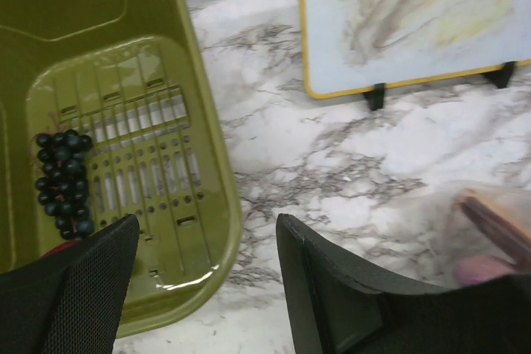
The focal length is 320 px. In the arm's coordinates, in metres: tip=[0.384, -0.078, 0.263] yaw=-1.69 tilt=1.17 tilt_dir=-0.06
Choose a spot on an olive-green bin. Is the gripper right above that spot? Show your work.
Olive-green bin: at (29, 66)
Where the gripper would land: (227, 239)
Offset right in the image ≈ -0.283 m
Offset up in the image ≈ 0.249 m
Image right, in the arm's axes = (cos(yaw), sin(yaw)) = (cos(-1.69), sin(-1.69)) = (-0.119, -0.993)
Image up, in the arm's axes = (-sin(yaw), cos(yaw)) = (0.993, -0.119)
Move = offset right × image right + offset up × image up = -0.283 × (-0.119, -0.993) + 0.249 × (0.993, -0.119) = (0.281, 0.251) m
Goal = tip + move = (0.384, -0.078) + (0.281, 0.251) = (0.665, 0.173) m
Length of the move = √(0.281² + 0.251²) = 0.377 m
Lined up (within 0.02 m)? 0.377 ≥ 0.02, so no
